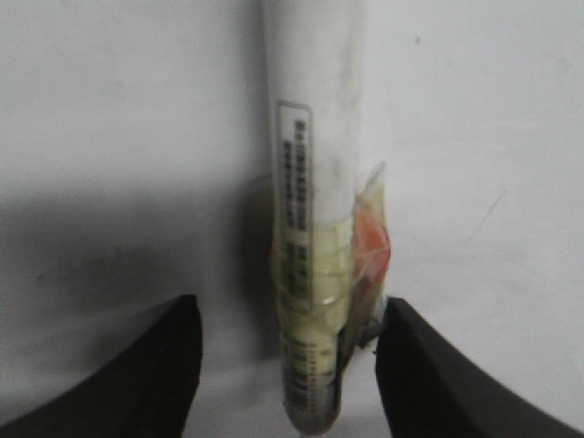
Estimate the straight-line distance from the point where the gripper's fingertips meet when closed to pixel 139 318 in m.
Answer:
0.040

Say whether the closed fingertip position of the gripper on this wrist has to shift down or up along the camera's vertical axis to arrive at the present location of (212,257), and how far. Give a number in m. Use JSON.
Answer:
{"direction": "up", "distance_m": 0.019}

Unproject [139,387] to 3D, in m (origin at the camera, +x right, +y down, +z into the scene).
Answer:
(-0.025, 0.030, 0.074)

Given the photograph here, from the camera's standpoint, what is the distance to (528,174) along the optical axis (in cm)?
10.7

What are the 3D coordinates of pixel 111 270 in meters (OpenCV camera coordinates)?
(-0.043, 0.017, 0.108)

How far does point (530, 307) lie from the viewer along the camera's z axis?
13.4cm

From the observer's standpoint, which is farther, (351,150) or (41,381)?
(41,381)

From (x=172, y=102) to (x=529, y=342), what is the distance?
130 mm

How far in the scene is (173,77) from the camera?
0.085 m

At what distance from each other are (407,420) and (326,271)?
0.124 ft

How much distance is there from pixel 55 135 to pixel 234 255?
0.152ft

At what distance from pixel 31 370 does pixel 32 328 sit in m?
0.017

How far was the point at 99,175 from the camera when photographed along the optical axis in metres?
0.095

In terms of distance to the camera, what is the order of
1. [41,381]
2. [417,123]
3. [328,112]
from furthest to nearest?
[41,381]
[417,123]
[328,112]

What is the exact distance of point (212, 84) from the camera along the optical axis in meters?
0.087

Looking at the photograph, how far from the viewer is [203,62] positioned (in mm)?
84

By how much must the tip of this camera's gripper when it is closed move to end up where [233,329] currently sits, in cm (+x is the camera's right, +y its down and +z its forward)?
(-1.6, 0.2, 0.8)

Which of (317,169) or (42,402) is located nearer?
(317,169)

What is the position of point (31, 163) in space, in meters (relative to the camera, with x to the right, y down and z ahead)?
(-0.053, -0.007, 0.092)

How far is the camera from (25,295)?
0.109 meters

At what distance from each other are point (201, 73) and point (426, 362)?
0.225 feet

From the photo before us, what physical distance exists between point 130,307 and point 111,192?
0.035 metres

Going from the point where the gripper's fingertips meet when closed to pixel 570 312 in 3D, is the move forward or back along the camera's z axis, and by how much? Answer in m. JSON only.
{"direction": "forward", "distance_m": 0.022}

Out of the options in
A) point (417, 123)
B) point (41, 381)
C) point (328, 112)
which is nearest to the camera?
point (328, 112)

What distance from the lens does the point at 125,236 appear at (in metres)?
0.104

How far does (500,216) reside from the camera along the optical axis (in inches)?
4.47

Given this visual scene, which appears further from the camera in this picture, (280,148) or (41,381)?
(41,381)
